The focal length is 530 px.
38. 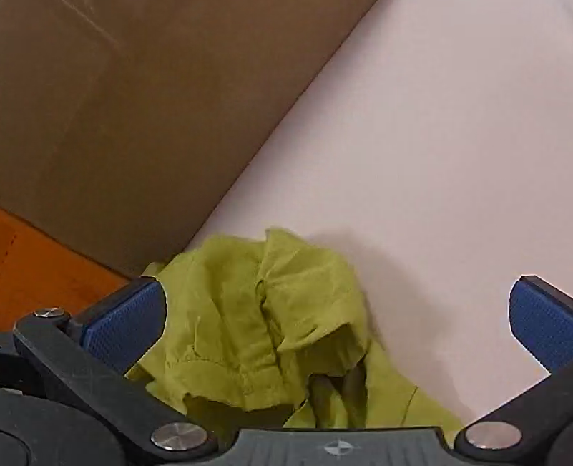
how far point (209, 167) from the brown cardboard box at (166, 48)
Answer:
roughly 12.2 cm
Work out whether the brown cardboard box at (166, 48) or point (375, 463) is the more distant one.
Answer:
Probably the brown cardboard box at (166, 48).
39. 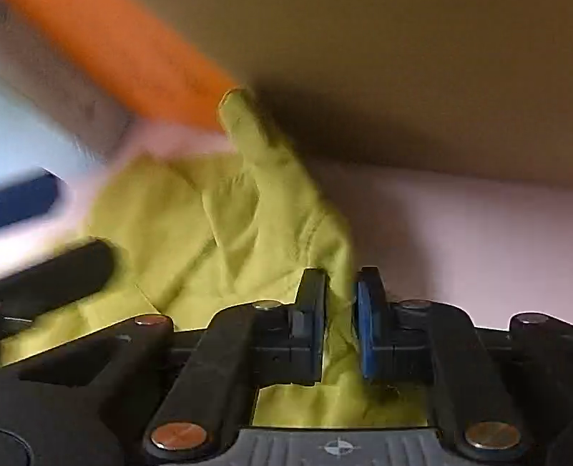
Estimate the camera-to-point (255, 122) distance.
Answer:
I'd say 19.2 cm.
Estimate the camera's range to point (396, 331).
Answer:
Estimated at 9.6 cm.
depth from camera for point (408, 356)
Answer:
That's 9.0 cm.
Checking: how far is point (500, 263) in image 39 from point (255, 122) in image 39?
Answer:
Roughly 9.9 cm.
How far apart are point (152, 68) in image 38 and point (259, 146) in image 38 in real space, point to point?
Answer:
Roughly 12.7 cm.
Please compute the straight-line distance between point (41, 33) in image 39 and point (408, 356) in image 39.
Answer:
Around 33.1 cm.
